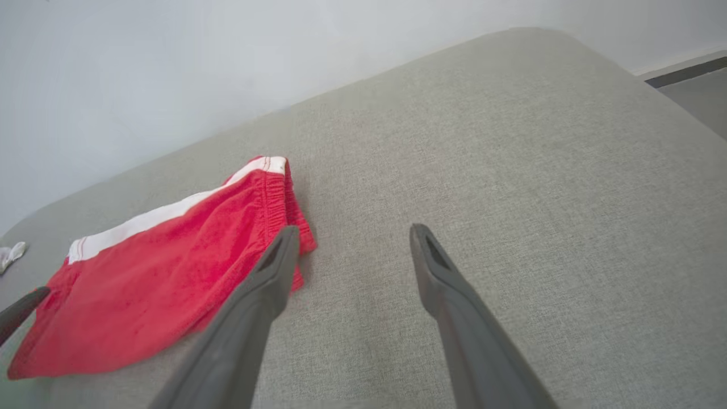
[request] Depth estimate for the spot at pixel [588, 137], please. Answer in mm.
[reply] 235
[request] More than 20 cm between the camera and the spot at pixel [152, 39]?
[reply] yes
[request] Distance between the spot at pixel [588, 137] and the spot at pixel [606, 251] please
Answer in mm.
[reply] 110
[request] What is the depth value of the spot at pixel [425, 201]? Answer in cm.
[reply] 23.8
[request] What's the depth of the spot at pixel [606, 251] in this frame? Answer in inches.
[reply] 7.2
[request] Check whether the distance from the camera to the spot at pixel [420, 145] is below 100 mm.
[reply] no
